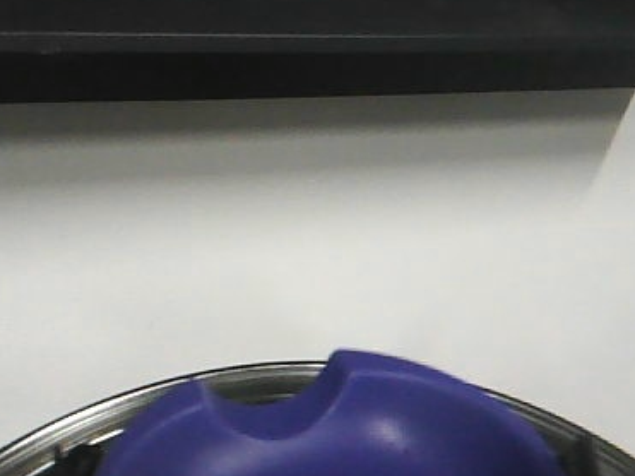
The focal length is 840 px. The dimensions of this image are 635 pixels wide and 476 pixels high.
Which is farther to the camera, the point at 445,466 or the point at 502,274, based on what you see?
the point at 502,274

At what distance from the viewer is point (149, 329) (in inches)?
15.56

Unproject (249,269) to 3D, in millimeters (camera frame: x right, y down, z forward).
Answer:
(-33, 15, 409)

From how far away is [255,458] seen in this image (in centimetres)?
9.2

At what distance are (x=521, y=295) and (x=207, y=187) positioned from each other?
8.00 inches

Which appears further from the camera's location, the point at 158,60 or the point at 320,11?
the point at 320,11

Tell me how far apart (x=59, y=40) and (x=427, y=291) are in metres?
0.248

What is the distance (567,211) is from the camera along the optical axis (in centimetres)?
48.2

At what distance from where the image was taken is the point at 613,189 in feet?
1.612

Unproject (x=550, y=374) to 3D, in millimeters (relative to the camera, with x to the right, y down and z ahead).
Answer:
(143, 84, 512)

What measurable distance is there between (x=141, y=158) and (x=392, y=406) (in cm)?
29.3

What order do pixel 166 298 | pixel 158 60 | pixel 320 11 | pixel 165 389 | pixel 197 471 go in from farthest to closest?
1. pixel 166 298
2. pixel 320 11
3. pixel 158 60
4. pixel 165 389
5. pixel 197 471

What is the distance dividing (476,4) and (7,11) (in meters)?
0.190

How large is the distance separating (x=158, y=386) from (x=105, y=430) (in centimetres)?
2.7

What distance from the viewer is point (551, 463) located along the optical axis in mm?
91

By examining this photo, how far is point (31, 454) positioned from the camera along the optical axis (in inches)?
5.46

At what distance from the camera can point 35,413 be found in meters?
0.382

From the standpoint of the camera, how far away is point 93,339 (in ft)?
1.262

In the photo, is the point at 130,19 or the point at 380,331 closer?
the point at 130,19

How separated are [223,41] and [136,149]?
0.287ft

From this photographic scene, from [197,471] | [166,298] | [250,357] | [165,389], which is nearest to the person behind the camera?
[197,471]

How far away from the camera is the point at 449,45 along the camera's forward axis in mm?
339

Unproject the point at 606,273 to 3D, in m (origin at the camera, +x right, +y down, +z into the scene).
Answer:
(0.175, 0.021, 0.507)
